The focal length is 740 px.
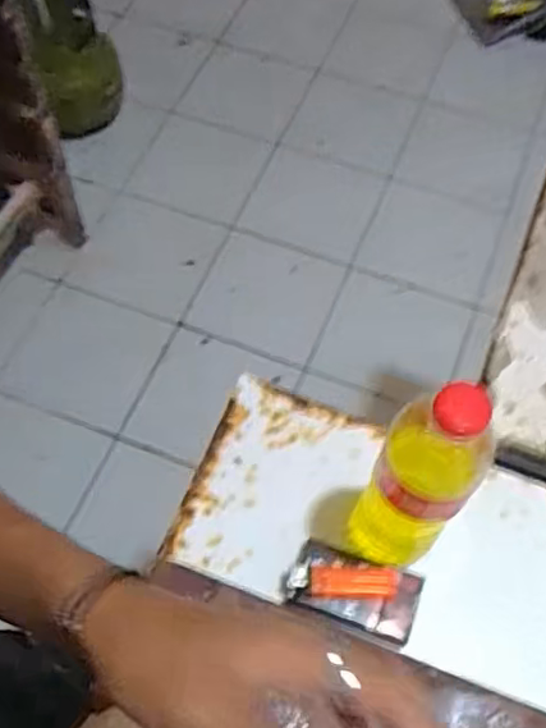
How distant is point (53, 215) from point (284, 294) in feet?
1.733

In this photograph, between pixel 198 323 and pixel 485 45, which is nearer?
pixel 198 323

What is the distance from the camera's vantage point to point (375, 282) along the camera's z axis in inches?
65.33

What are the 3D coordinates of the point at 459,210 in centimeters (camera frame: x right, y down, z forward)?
(44.4, -36.2, 180.5)

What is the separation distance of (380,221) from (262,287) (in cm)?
34.4

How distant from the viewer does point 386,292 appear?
5.381 feet

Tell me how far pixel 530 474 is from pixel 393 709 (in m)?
0.422

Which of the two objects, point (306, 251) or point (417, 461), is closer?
point (417, 461)

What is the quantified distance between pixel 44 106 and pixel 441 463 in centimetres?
118.0

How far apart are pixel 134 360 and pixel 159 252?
0.272 meters

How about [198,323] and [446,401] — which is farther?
[198,323]

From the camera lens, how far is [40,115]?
138.7 cm

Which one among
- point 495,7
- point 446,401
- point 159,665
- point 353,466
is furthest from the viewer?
point 495,7

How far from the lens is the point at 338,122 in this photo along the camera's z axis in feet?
6.352

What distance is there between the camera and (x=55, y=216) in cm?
161.4

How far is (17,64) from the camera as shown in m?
1.293

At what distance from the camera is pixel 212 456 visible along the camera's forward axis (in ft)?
2.029

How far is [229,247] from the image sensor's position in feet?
5.560

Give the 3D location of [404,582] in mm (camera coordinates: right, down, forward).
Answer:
(100, 167, 555)

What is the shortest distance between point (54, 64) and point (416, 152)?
916mm

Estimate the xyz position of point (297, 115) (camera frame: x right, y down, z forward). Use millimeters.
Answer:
(60, -615, 1900)

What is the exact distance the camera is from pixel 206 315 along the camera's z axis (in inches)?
63.07

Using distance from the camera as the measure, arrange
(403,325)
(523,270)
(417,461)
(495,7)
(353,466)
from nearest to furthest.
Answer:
(417,461) → (353,466) → (523,270) → (403,325) → (495,7)
